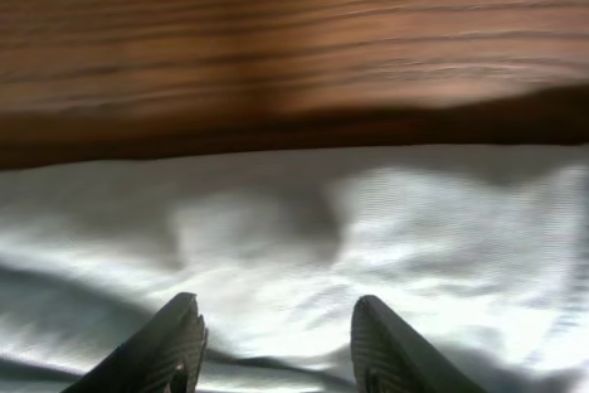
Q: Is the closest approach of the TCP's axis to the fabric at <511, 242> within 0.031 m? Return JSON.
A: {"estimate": false}
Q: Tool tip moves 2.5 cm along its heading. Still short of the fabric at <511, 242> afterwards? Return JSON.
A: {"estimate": false}
